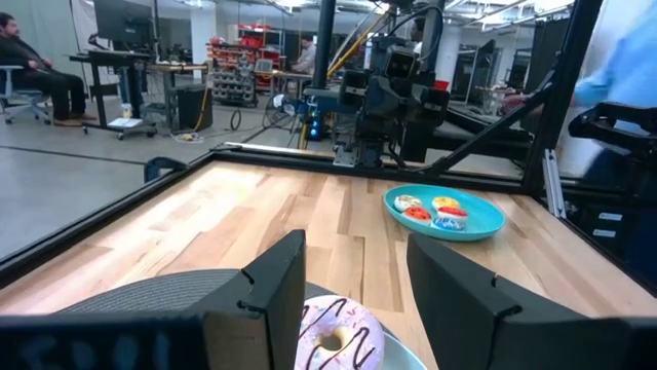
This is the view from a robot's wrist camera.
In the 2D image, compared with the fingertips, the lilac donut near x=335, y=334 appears lower.
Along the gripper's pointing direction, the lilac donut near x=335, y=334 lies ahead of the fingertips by 0.113 metres.
